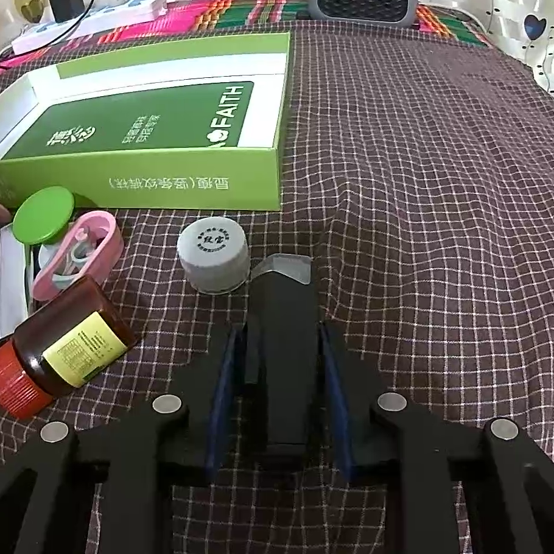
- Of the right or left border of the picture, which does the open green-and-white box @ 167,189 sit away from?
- right
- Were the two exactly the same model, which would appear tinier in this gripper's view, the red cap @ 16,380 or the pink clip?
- the pink clip
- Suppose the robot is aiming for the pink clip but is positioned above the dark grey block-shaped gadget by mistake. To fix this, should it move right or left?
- left
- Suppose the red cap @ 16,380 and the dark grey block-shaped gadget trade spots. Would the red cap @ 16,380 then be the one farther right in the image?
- yes
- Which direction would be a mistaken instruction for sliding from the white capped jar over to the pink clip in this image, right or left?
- right
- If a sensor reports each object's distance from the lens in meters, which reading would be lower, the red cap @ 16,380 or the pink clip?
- the red cap
